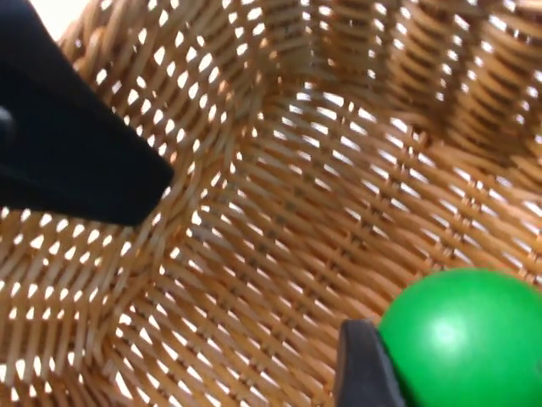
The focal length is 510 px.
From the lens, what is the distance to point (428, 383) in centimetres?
10.5

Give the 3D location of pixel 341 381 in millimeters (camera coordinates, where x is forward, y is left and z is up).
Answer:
(92, -13, -29)

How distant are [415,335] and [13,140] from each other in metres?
0.100

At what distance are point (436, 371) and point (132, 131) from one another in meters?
0.099

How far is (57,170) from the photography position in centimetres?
13.1

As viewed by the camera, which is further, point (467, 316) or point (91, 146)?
point (91, 146)

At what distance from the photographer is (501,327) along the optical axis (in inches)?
4.09

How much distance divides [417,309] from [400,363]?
12 mm

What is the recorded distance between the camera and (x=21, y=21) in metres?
0.102

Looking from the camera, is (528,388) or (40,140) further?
(40,140)

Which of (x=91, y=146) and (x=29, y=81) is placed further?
(x=91, y=146)

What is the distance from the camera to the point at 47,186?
0.430 ft

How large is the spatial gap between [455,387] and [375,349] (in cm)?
1.8

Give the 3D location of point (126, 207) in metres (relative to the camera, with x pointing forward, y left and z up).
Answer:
(0.154, 0.043, 0.003)

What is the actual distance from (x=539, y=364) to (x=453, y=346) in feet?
0.052

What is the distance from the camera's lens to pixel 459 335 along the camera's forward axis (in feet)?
0.344

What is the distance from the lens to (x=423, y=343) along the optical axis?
10.8cm

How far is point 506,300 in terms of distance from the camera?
0.108 metres

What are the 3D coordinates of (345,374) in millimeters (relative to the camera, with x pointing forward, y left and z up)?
(93, -14, -28)

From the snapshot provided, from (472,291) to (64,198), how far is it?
0.335 ft

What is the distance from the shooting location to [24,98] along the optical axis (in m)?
0.117
